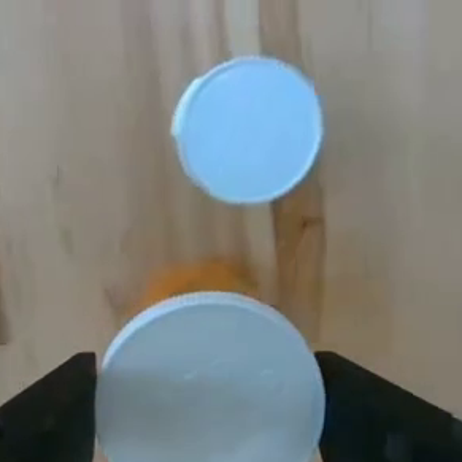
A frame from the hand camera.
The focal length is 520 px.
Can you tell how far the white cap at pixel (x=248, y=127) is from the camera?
About 97 millimeters.
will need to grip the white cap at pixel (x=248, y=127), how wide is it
About 27 millimeters.
